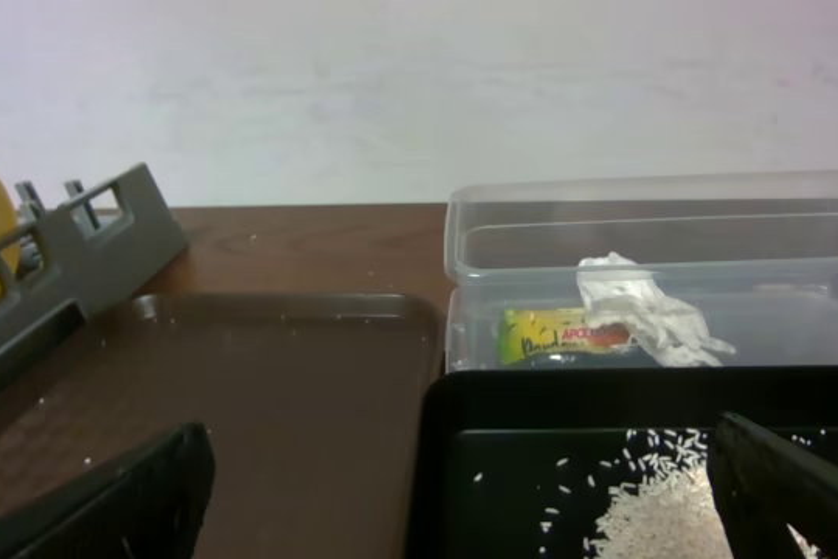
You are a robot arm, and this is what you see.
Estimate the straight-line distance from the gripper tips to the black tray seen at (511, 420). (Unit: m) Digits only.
0.220
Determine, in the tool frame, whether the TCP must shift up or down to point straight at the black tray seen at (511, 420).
down
